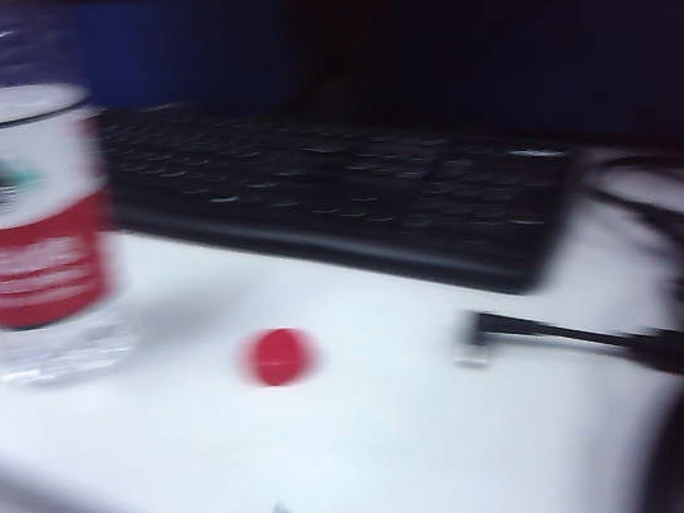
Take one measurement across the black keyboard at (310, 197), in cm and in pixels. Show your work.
Real size ≈ 31.8 cm
Endpoints: (111, 180), (560, 220)
Size in pixels = sqrt((560 - 111)^2 + (220 - 180)^2) = 451 px
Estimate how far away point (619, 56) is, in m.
0.46
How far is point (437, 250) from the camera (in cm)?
33.0
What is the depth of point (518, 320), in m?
0.28
